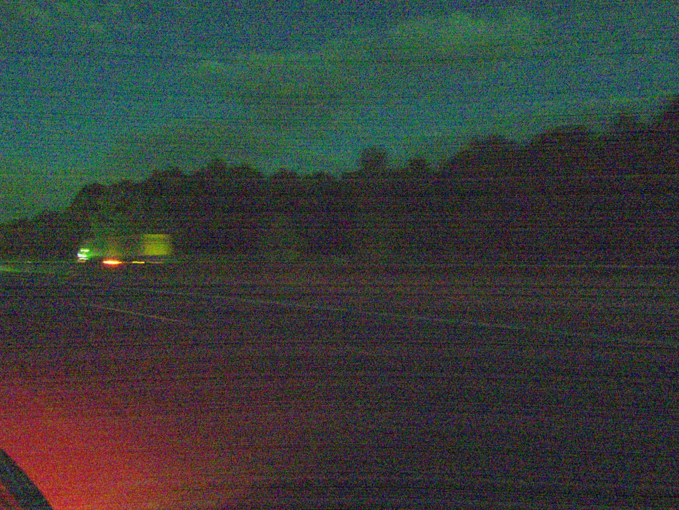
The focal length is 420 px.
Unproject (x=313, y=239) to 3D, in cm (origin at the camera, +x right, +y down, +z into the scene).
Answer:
(-453, -258, 7543)

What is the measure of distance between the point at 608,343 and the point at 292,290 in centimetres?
961

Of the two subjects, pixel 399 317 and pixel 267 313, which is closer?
pixel 399 317

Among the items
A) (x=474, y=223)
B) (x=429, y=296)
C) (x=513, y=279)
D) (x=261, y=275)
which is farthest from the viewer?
(x=474, y=223)

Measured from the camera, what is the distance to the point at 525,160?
5720 cm

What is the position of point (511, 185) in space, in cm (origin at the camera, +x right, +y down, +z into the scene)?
(2184, -850, 5374)

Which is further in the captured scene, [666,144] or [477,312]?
[666,144]

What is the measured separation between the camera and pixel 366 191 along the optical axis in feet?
215

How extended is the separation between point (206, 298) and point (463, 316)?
9.10 meters

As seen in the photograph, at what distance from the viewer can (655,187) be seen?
43.7m

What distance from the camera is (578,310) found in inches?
341

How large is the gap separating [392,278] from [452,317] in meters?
2.35

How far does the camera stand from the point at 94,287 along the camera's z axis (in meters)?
22.0

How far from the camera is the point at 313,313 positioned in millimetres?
10771

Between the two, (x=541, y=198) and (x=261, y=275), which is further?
(x=541, y=198)

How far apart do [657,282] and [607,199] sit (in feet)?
158

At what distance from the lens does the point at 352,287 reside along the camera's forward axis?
12696 millimetres

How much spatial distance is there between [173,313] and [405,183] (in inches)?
2461

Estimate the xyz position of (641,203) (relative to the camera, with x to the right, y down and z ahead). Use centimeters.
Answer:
(3414, -566, 4771)

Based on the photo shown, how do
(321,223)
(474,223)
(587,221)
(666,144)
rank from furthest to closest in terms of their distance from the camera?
(321,223) > (474,223) > (587,221) > (666,144)

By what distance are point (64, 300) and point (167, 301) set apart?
4276 mm

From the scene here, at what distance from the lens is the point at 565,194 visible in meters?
51.9

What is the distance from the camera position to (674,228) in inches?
1771
